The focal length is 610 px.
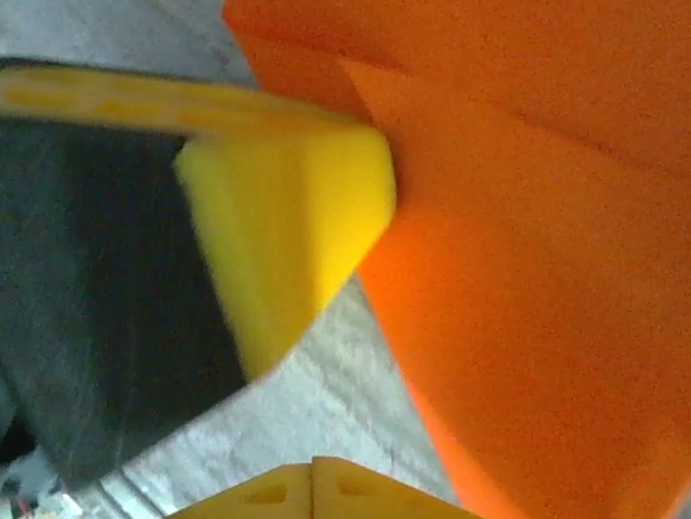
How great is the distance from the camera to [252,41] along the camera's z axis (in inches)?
4.40

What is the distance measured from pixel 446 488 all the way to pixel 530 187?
6.5 cm

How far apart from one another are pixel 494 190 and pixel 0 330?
70 mm

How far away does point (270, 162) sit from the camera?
7.8 cm

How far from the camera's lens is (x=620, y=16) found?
73 mm

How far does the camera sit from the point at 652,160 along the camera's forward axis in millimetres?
76

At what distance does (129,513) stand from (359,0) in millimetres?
254

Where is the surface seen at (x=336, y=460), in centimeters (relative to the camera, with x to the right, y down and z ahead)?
(-0.1, 3.0, 9.0)

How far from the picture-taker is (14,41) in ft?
0.595

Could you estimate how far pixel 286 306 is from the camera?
0.083 meters

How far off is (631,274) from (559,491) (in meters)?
0.041

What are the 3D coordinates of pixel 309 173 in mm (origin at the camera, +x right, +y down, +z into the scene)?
(-5, -12, 83)

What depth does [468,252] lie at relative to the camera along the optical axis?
0.097 meters

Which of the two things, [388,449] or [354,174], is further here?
[388,449]

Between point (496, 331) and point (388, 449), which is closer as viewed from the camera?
point (496, 331)

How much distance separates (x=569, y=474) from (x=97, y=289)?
0.077 m

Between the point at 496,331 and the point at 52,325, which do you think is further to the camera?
the point at 496,331

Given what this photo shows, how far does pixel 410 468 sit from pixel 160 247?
3.04 inches

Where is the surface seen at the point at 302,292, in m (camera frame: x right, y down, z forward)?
(-0.006, 0.005, 0.086)

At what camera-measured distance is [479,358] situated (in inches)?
4.04

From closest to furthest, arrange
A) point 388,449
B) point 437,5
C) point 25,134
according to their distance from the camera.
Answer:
point 25,134
point 437,5
point 388,449

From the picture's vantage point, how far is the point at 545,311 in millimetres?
92

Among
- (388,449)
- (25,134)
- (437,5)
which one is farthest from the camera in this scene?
(388,449)
